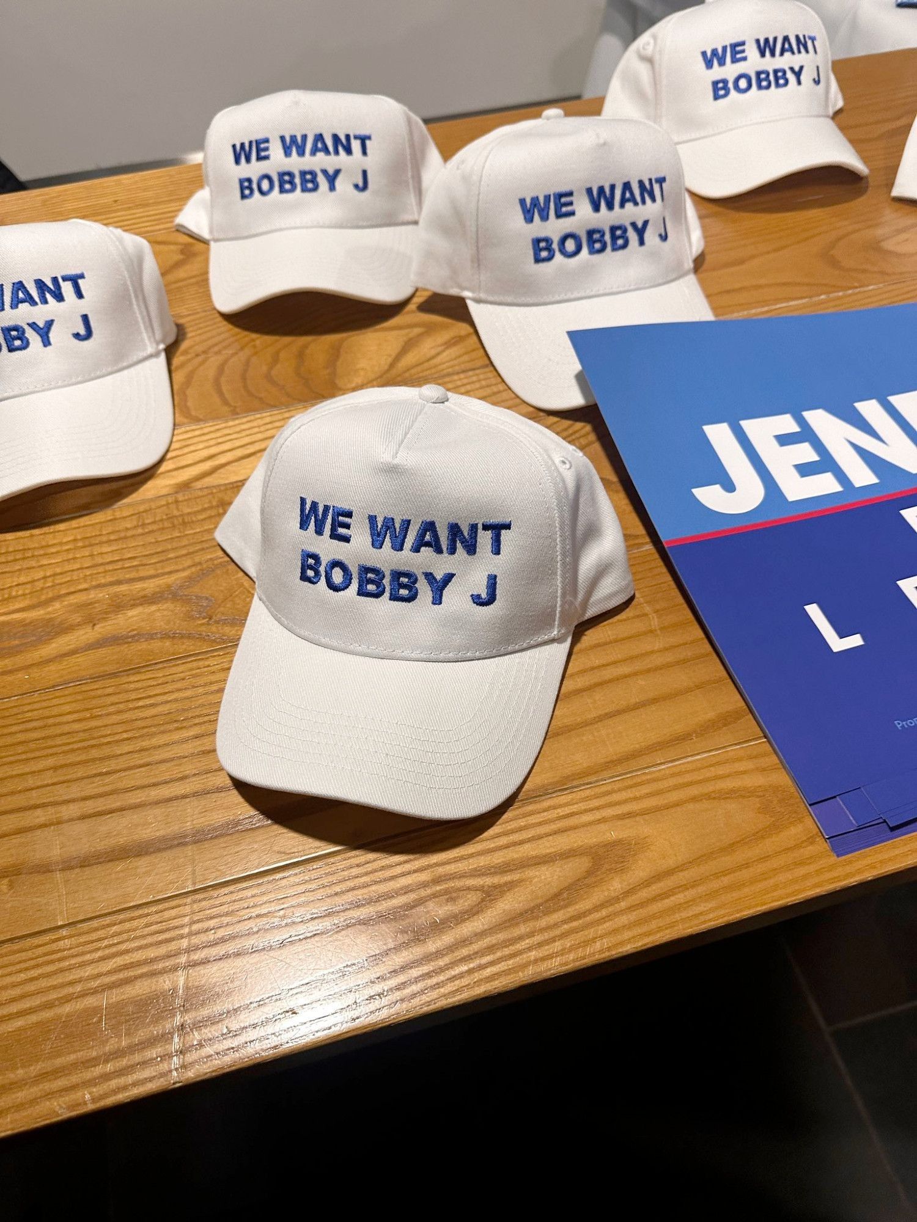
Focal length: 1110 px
The white baseball cap at (411, 599) is roughly 0.190 meters across.
The estimated width of the cap front panel at (409, 534) is 0.157 meters.
As far as I can tell, the cap front panel at (409, 534) is 0.567 meters from the camera.
